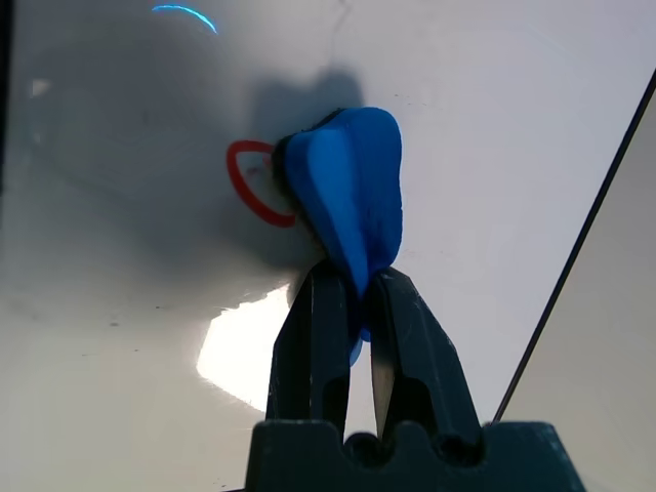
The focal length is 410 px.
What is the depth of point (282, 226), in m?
0.131
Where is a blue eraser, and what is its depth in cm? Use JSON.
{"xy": [354, 185], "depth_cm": 10.7}
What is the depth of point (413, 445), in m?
0.062
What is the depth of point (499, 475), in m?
0.060
